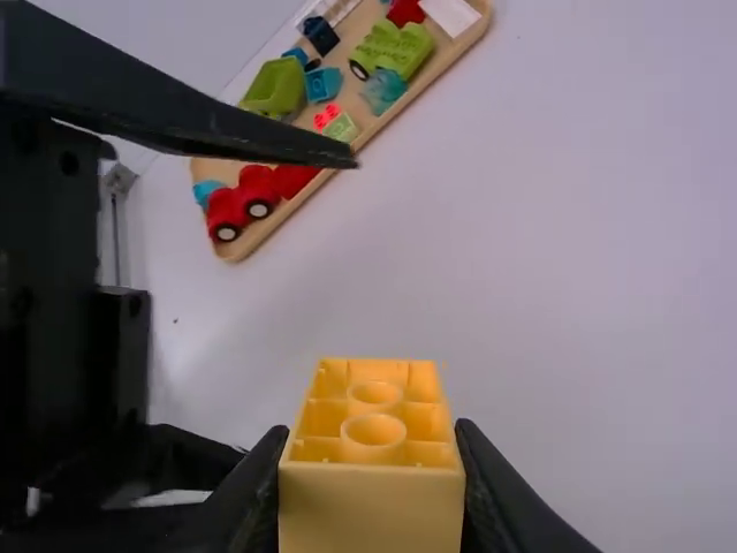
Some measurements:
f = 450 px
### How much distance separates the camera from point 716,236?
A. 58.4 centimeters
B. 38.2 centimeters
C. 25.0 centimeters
C

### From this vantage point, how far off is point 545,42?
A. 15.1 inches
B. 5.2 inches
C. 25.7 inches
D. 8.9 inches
A

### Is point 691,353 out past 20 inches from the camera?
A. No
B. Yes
A

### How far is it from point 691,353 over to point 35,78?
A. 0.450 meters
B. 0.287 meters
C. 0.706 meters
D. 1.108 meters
B

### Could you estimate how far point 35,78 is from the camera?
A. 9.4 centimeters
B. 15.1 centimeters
A

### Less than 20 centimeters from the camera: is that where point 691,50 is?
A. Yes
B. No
B

